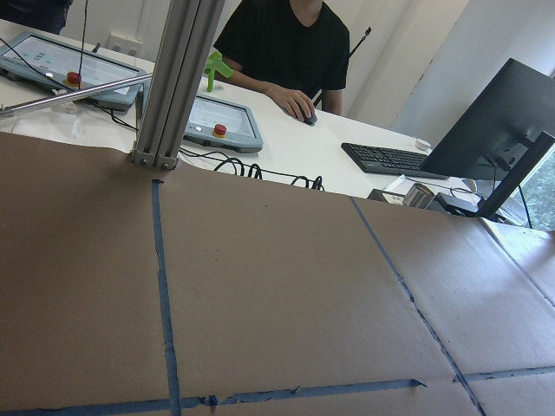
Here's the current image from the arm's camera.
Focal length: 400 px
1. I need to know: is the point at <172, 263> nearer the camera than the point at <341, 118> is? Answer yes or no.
Yes
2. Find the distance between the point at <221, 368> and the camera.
419mm
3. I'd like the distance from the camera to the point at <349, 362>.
494mm
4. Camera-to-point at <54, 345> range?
370mm
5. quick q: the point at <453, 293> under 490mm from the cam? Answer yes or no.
No
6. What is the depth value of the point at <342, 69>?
1607mm
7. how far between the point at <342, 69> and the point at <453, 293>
1143mm
